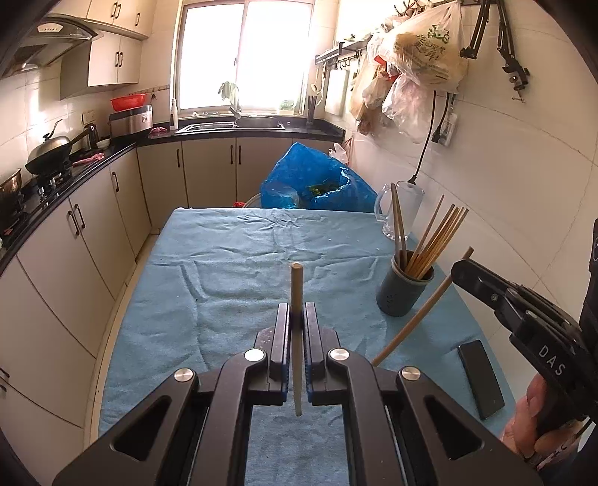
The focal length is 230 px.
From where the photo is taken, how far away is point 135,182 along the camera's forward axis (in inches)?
48.88

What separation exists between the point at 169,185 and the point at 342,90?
4.546 feet

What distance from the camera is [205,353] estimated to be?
0.29 m

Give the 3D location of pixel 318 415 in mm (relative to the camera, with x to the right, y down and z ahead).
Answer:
(28, 215, 241)

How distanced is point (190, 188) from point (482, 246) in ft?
5.44

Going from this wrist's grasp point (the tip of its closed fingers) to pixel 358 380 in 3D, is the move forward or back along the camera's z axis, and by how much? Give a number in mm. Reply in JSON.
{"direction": "back", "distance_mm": 66}

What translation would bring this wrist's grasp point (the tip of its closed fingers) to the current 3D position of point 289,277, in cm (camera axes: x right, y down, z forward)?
(-1.4, 1.8, 30.9)

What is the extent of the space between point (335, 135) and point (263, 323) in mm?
1429

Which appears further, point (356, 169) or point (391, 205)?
point (356, 169)

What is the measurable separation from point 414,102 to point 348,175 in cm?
37.6

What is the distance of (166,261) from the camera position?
427 millimetres

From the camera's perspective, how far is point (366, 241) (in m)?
0.57

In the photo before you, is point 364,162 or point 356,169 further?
point 356,169

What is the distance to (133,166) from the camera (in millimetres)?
1184

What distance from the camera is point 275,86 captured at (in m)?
1.62

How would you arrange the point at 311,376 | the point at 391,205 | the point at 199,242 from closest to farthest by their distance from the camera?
the point at 311,376, the point at 199,242, the point at 391,205

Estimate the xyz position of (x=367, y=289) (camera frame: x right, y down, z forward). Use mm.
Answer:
(142, 80, 437)

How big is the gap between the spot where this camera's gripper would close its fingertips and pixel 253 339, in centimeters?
22.8

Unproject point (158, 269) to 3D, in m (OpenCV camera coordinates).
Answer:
(-0.281, 0.039, 0.405)

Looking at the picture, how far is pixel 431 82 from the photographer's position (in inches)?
17.68

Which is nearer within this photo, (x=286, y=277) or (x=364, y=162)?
(x=286, y=277)

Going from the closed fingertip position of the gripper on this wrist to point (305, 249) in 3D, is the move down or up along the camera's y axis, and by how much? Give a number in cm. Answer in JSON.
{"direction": "up", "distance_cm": 3.5}

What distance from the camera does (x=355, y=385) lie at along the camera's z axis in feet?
0.20

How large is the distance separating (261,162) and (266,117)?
0.35 m

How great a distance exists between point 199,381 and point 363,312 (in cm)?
36.7

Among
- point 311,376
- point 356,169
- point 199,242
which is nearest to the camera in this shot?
point 311,376

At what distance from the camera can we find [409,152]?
769 mm
